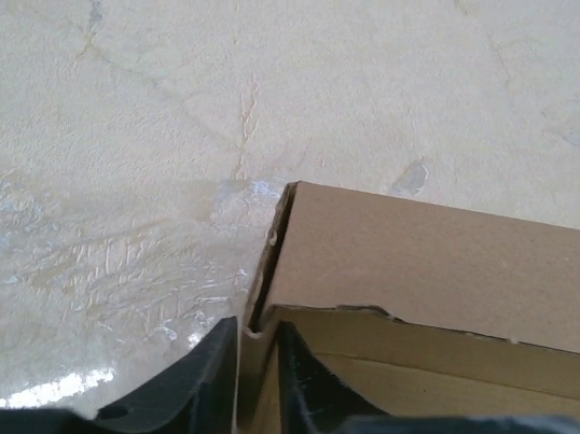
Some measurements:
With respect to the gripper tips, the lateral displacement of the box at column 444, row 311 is 5.2 cm right.
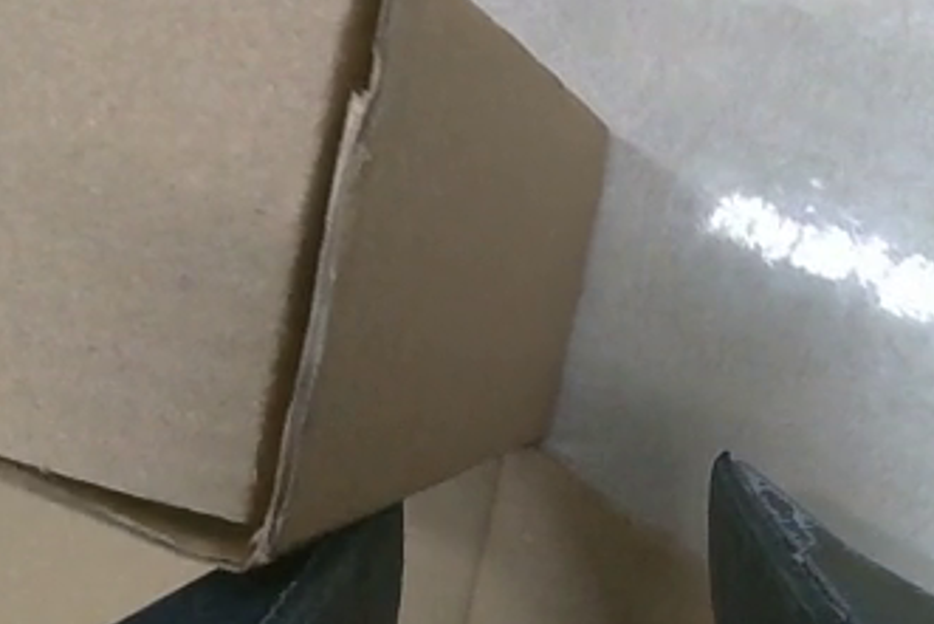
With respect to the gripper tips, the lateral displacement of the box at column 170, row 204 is 3.1 cm left.
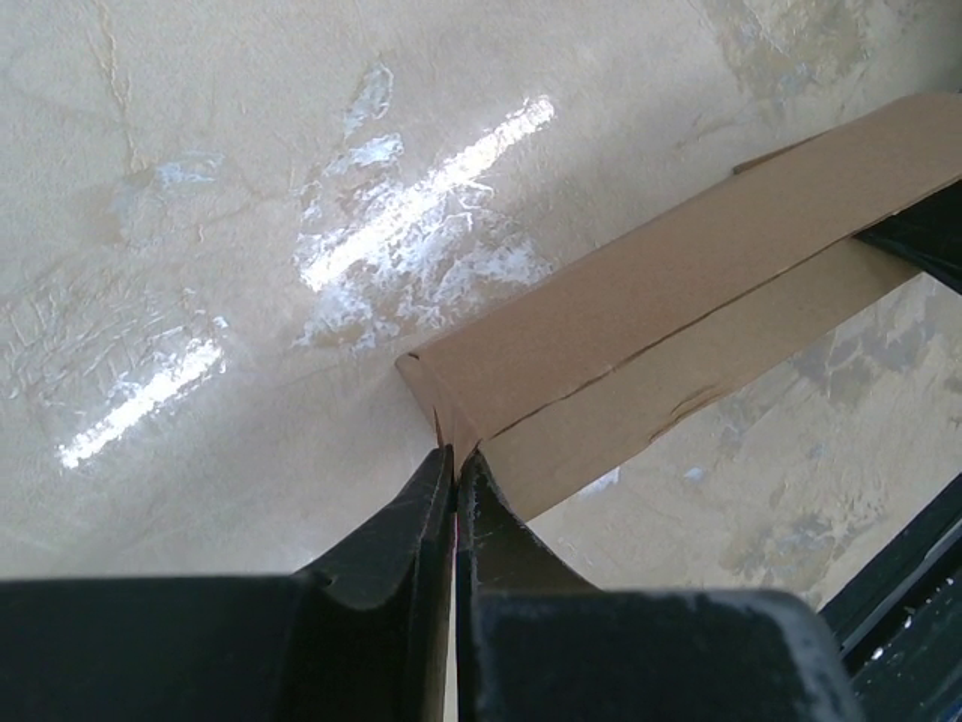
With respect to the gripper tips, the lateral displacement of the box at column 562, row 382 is 2.5 cm right.
